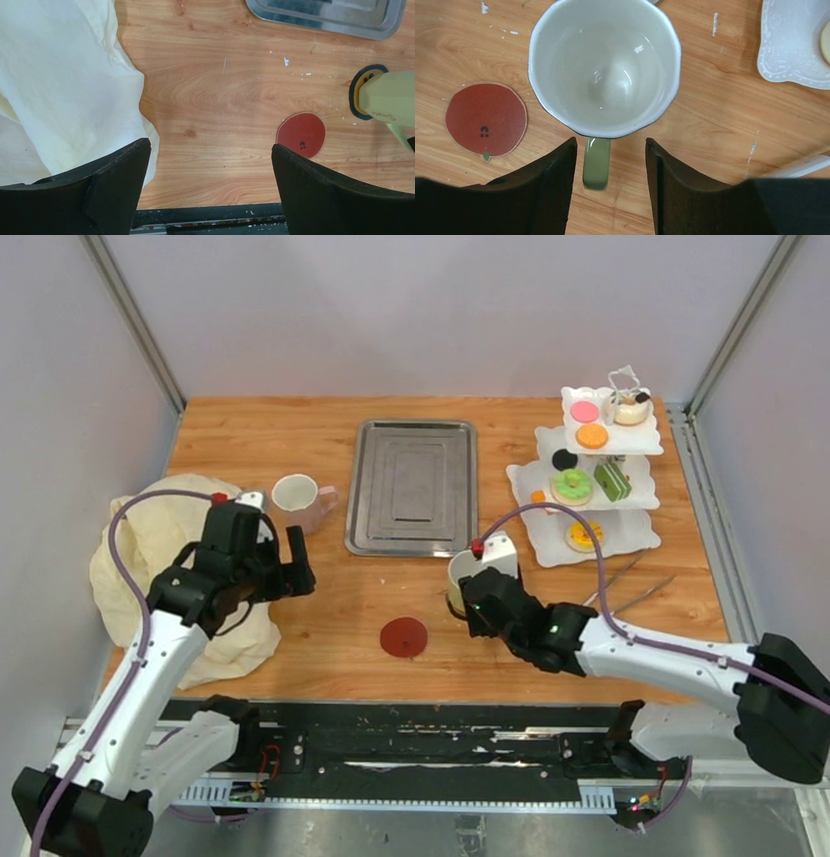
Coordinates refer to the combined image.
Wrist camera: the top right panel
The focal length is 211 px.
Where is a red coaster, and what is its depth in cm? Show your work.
Pixel: (486, 120)
Opposite edges: (451, 97), (521, 137)
Apparent size = sqrt((521 - 451)**2 + (137 - 97)**2) = 81 px
Real size ~ 8.8 cm
Distance = focal length * real size / apparent size = 211 * 8.8 / 81 = 22.9 cm
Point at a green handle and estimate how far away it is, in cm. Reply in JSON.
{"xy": [596, 169], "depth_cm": 12.4}
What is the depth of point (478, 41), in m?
0.227
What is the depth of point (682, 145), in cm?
22.8
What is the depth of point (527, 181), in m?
0.075
